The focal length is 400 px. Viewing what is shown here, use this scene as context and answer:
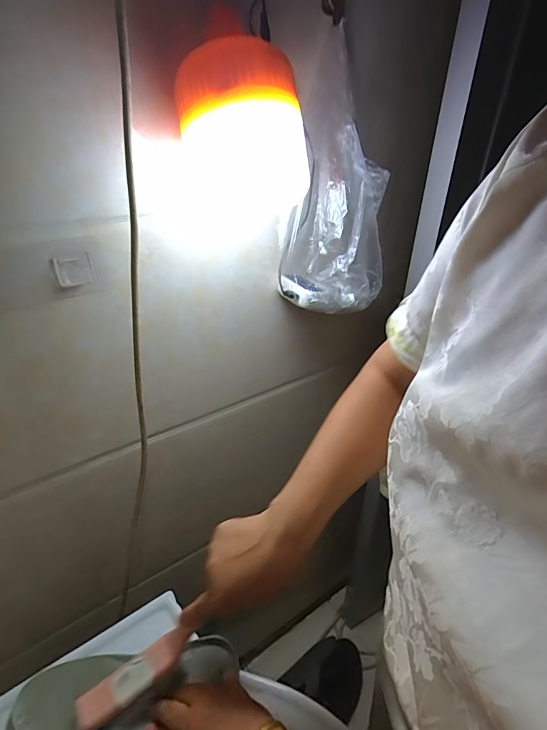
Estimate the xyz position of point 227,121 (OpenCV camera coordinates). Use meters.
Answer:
(-0.041, -0.218, 0.358)

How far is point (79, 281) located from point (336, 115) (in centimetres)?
36.5

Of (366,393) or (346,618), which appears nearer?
(366,393)

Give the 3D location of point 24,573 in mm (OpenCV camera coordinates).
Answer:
(-333, 280, 535)

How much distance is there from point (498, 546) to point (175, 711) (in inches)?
14.14

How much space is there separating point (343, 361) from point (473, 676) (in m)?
0.61

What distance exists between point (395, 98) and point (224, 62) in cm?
35.7

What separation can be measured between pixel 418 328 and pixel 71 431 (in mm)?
429

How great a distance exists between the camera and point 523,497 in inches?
6.75

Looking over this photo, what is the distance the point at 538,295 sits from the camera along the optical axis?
7.52 inches

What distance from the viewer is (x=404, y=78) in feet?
1.83

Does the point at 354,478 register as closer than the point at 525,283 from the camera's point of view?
No

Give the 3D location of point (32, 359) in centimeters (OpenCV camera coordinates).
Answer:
(-26.5, -0.6, 43.9)

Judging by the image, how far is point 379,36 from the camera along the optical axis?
0.50m

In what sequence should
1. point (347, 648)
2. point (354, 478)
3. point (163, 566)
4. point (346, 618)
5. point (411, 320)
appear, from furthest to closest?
point (346, 618) → point (347, 648) → point (163, 566) → point (354, 478) → point (411, 320)

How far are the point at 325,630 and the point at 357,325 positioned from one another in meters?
0.91

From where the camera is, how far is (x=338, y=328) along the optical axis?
2.334ft

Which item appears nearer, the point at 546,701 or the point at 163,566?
the point at 546,701

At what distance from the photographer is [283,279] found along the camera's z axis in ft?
1.79

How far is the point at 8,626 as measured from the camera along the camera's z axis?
554 millimetres

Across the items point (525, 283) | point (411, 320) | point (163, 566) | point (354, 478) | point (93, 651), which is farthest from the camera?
point (163, 566)

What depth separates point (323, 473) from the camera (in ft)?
1.22

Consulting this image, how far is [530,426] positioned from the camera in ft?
0.53
